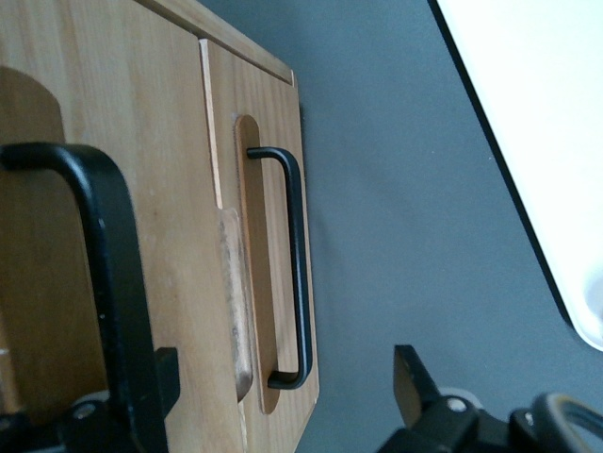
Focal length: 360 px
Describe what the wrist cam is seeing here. A light wooden cabinet-like piece with black bar handles fills the left side, against a plain blue-grey surface. A white object with a dark edge and rounded corner cuts into the upper right. Black gripper parts show along the bottom edge.
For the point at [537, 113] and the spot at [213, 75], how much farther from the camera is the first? 8.5 cm
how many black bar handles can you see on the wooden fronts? There are two black handles.
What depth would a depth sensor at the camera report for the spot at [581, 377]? 32.0 cm
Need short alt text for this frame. Wooden cabinet fronts with black handles, seen at a tilt
